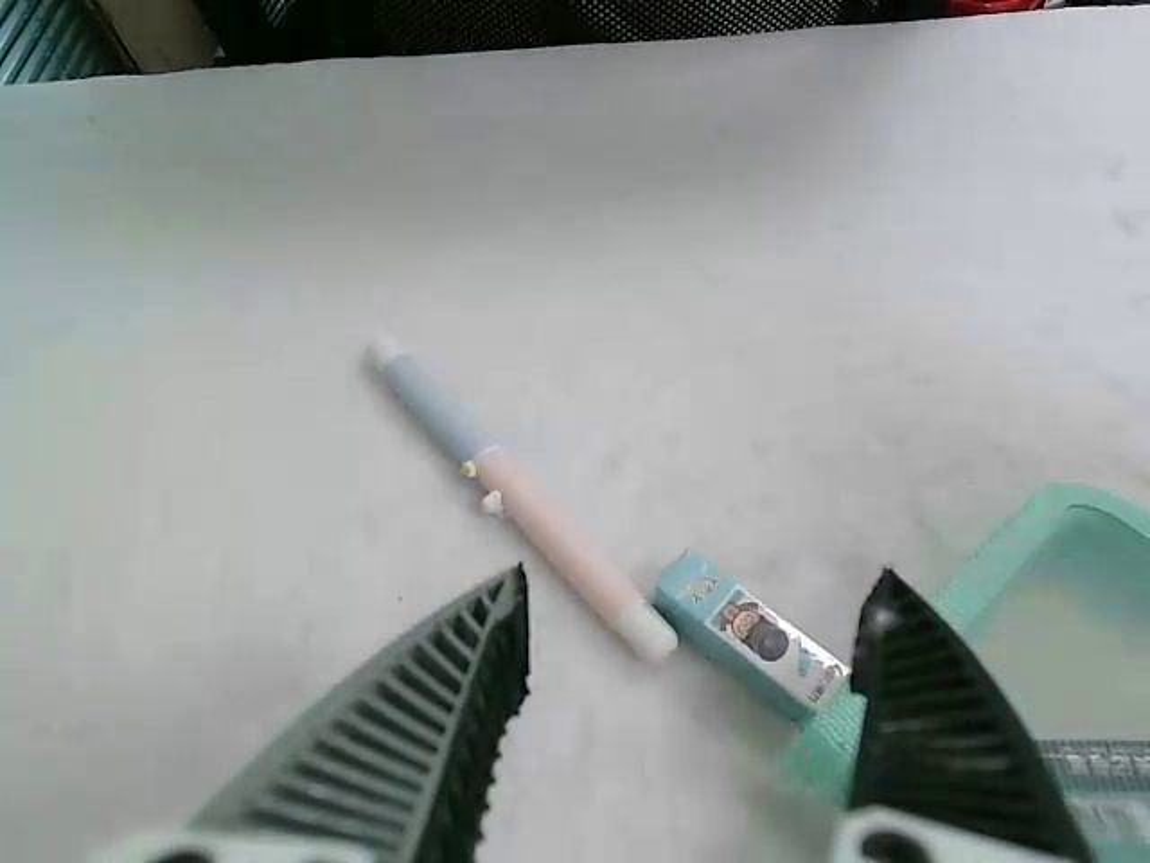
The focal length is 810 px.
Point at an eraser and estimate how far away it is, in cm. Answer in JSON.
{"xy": [737, 630], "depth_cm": 19.5}
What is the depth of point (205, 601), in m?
0.218
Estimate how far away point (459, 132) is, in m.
0.332
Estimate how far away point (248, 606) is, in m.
0.217
